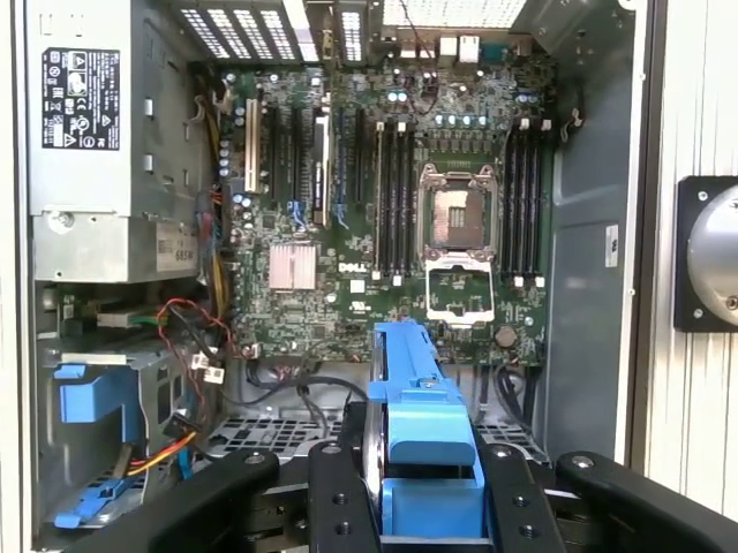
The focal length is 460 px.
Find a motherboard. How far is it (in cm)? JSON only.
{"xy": [388, 189], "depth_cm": 44.2}
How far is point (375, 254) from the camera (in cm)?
44.5
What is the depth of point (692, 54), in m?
0.46
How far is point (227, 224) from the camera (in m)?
0.44
